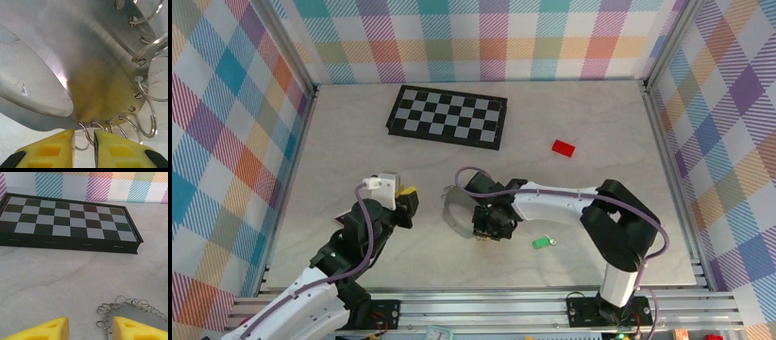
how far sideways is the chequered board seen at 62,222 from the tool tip Should be 6.4 centimetres left.
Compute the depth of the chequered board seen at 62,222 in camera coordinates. Depth: 39.5 centimetres.
